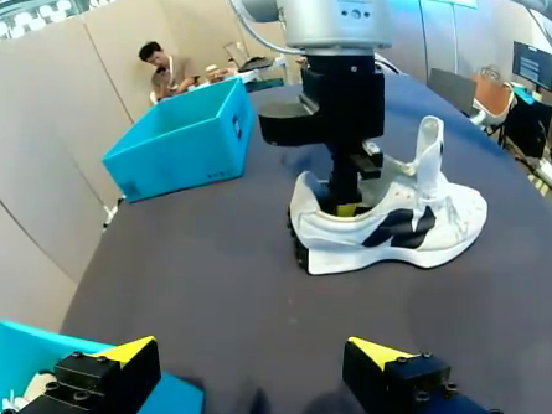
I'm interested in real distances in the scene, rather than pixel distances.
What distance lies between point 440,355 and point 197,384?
0.916 feet

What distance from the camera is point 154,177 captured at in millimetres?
538

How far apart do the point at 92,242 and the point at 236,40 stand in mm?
2147

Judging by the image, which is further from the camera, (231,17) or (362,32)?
(231,17)

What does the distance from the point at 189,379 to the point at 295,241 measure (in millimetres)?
228

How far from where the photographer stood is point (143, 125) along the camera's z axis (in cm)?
67.9

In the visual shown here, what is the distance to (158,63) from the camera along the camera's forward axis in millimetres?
1985

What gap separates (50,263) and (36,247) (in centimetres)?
13.5

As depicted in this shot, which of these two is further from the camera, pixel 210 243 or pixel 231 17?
pixel 231 17

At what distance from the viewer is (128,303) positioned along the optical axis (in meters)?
0.352

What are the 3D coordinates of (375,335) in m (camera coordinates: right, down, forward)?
(0.113, 0.137, 0.251)

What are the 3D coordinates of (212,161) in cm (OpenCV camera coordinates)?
(-12.6, -9.4, 51.8)

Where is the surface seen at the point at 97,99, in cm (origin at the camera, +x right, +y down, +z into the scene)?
(-150.2, -100.3, 176.2)

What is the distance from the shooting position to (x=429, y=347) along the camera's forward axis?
221 mm

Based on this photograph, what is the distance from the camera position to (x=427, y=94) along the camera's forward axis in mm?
740

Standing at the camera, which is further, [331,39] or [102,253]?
[102,253]

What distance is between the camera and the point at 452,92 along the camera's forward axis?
1.249m

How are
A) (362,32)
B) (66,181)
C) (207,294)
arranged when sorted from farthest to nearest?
(66,181), (207,294), (362,32)

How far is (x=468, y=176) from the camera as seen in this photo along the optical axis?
0.408 metres

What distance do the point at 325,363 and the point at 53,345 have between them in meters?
0.291

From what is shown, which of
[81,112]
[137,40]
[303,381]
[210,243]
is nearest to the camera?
[303,381]

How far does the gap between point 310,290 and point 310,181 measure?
133 millimetres

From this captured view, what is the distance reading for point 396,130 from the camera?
573mm
